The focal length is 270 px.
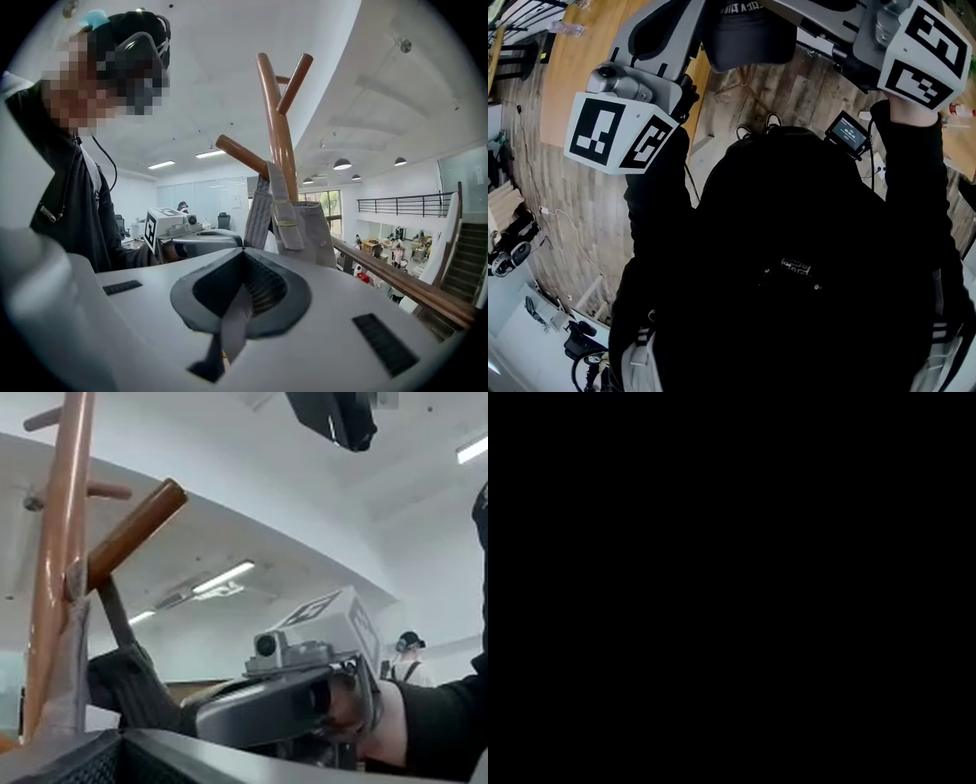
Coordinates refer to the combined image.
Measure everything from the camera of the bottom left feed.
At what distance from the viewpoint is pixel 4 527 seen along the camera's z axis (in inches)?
108.14

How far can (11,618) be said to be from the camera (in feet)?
15.28

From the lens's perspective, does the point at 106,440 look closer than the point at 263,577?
Yes

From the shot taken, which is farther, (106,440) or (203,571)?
(203,571)

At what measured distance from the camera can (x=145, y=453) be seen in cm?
102.8

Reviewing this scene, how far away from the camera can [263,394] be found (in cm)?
205.2

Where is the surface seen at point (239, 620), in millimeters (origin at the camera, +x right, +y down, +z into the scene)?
(-102, 693, 6044)

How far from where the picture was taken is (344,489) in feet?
10.93

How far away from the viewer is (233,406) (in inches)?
74.93

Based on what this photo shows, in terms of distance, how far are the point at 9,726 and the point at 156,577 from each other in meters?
5.40

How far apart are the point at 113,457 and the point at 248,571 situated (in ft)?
11.43

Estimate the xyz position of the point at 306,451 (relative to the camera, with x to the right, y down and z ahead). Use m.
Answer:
(0.679, -1.313, 2.715)

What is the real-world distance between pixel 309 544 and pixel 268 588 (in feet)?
10.69

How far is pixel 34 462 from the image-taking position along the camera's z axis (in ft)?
2.36

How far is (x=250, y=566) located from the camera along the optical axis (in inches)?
159.26

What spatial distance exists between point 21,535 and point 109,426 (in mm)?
3409
